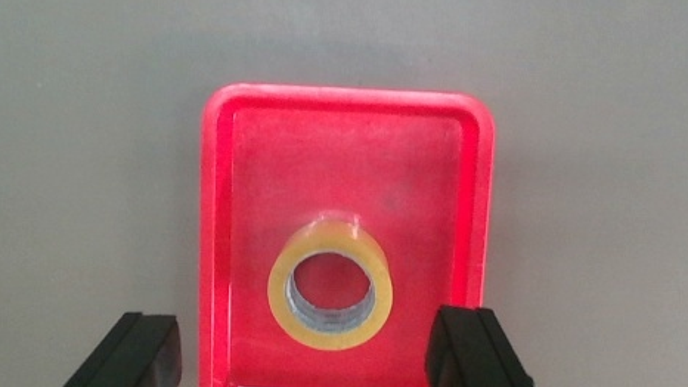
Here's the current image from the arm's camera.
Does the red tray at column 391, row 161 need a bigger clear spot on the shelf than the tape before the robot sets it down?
yes
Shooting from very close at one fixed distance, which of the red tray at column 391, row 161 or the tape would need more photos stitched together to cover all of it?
the red tray
